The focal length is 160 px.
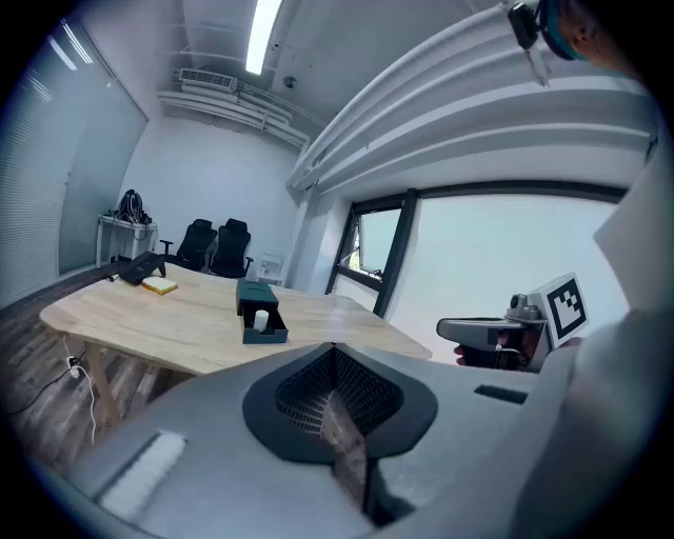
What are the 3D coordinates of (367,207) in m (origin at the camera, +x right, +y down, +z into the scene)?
(0.368, -0.722, 1.840)

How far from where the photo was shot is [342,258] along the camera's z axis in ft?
7.015

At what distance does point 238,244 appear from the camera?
2320mm

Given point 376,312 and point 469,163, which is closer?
point 469,163

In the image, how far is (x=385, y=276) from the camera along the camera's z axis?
4.363 feet

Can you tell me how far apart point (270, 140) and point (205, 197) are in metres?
1.499

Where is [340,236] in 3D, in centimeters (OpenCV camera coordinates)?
(5.5, -42.0, 211.6)

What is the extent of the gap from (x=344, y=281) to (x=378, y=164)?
4.473ft

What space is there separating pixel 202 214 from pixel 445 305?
328.8 cm

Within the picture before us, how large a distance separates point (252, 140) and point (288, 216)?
1.541 meters

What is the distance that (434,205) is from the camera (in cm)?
115.4

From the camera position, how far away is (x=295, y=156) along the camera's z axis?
101.96 inches

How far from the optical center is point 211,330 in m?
0.388

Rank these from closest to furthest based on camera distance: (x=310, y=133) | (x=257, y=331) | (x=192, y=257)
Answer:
(x=257, y=331), (x=192, y=257), (x=310, y=133)

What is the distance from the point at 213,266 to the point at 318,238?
1.557 meters

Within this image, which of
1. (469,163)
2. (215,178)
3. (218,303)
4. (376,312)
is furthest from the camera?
(215,178)

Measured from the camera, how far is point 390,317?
4.421 feet

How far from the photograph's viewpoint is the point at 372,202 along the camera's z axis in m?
1.782

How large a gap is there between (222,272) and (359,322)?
2025 millimetres

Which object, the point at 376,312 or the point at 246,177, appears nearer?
the point at 376,312

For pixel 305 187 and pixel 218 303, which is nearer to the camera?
pixel 218 303

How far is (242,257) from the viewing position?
2.393m

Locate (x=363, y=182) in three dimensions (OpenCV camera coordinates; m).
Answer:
(0.276, -0.859, 1.487)
